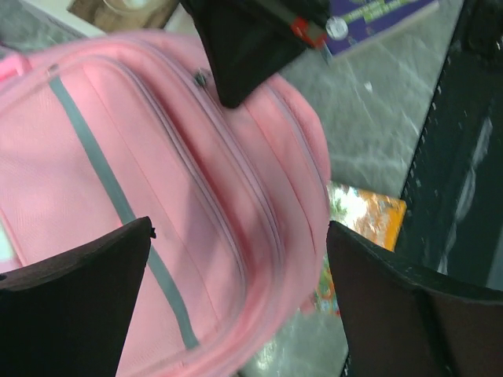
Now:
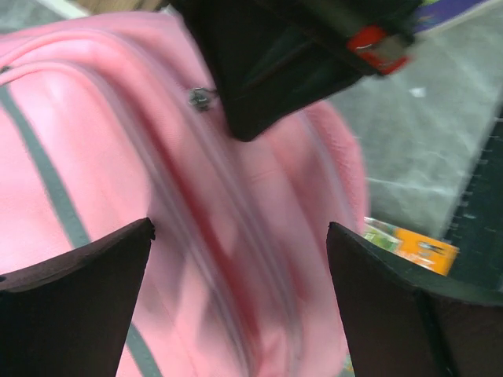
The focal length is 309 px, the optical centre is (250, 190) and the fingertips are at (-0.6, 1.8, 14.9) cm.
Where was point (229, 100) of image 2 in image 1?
[220, 77]
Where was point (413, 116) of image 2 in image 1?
[367, 105]
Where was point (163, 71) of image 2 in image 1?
[172, 62]
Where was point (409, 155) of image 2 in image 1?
[367, 136]
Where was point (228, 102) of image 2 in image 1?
[219, 79]
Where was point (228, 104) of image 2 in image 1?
[219, 80]
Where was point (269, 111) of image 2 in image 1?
[248, 84]
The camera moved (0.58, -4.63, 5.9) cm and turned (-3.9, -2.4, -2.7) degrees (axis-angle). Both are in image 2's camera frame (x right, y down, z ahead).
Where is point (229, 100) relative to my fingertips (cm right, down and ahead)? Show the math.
Match in image 1: (220, 77)
Lens distortion: small
With the camera's turn undone = (220, 77) rotated by (3.9, 2.4, 2.7) degrees = (238, 52)
Disparity in y = 52 - 100 = -48 px
Pixels from centre = 52 - 190 = -138 px
Depth = (focal length × move down - pixels from centre × move ahead) / disparity = (309 × (-4.63) - (-138) × 5.9) / (-48) = (-1430.67 - (-814.2)) / (-48) = -616.47 / (-48) = 12.8 cm
Right of the camera = (x - centre x) × depth / focal length = (229 - 250) × 12.8 / 309 = -0.9 cm
Down from the camera = (y - centre y) × depth / focal length = (100 - 190) × 12.8 / 309 = -3.7 cm
Offset = (right, down, depth) - fingertips = (-0.9, -3.7, 12.8) - (-0.6, 1.8, 14.9) = (-0.3, -5.5, -2.1) cm
Is that point where the fingertips would close? no
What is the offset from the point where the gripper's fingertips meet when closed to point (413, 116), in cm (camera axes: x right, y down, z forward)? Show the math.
Match in image 1: (367, 105)
Lens distortion: small
With the camera's turn undone = (367, 105) rotated by (3.9, 2.4, 2.7) degrees = (389, 86)
Disparity in y = 86 - 116 = -30 px
Pixels from centre = 86 - 190 = -104 px
Depth = (focal length × move down - pixels from centre × move ahead) / disparity = (309 × (-4.63) - (-104) × 5.9) / (-30) = (-1430.67 - (-613.6)) / (-30) = -817.07 / (-30) = 27.2 cm
Right of the camera ≈ 14.5 cm
Down from the camera ≈ -6.6 cm
Offset = (right, down, depth) - fingertips = (14.5, -6.6, 27.2) - (-0.6, 1.8, 14.9) = (15.1, -8.4, 12.3) cm
Is that point where the fingertips would close? no
